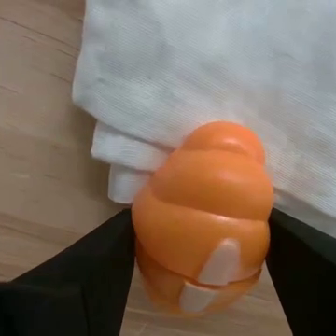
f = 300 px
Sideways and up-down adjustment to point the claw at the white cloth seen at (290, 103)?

right: 27 millimetres; up: 41 millimetres

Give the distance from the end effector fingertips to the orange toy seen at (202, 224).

29 millimetres

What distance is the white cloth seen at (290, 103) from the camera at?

97 millimetres

